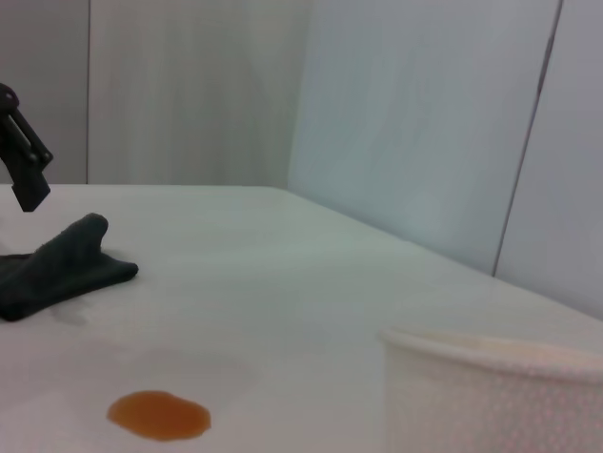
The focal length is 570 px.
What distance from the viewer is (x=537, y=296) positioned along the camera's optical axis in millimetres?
513

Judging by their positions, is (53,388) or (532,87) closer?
(53,388)

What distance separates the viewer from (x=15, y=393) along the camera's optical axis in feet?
0.937

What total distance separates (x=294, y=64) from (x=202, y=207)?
292 millimetres

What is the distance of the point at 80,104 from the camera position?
4.649 ft

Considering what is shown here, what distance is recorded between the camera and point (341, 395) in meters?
0.316

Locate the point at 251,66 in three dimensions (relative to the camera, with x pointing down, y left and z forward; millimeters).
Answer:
(-258, 80, 935)

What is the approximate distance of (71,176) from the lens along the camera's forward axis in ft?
4.819

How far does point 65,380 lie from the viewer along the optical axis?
0.301 meters

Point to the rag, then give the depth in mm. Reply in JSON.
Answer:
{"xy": [54, 266], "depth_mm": 391}

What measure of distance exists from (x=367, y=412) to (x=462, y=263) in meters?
0.312

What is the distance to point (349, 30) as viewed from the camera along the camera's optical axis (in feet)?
2.326

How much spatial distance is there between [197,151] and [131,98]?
1.023 ft

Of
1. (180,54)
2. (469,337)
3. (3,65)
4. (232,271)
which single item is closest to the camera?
(469,337)

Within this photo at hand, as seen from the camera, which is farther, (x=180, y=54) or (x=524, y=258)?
(x=180, y=54)

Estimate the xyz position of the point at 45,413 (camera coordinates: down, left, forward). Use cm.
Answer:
(8.7, 11.9, 27.3)

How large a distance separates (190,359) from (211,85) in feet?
2.589

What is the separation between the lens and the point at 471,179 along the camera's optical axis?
570 millimetres
